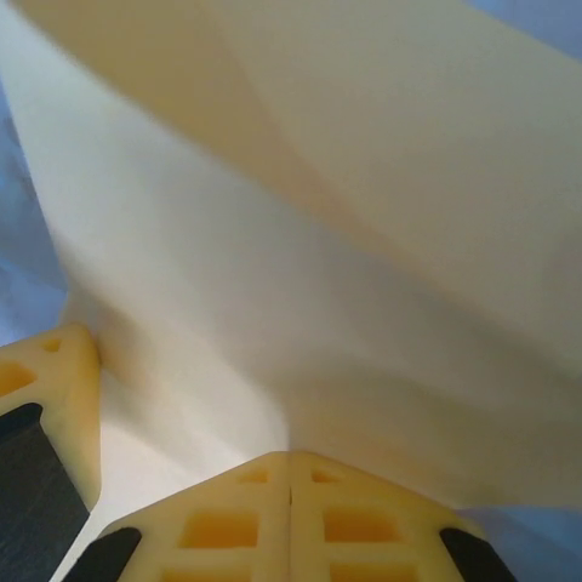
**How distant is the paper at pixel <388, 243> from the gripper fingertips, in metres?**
0.051

